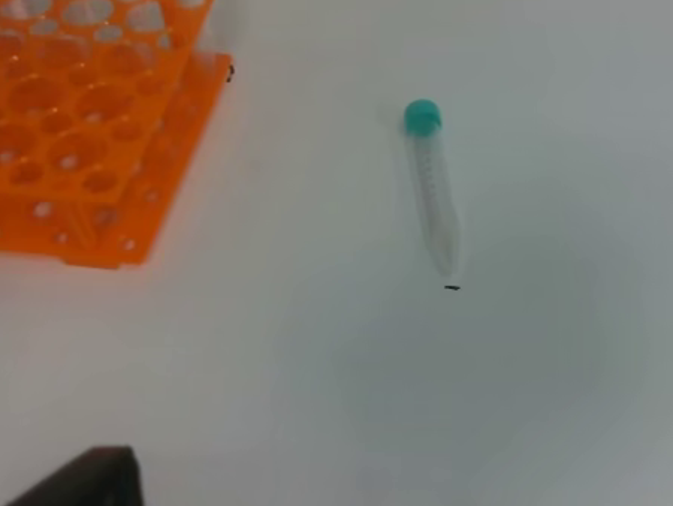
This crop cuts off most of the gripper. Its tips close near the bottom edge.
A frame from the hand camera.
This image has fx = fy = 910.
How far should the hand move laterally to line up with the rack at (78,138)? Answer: It's 17.8 centimeters to the left.
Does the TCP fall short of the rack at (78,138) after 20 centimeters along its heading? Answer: Yep
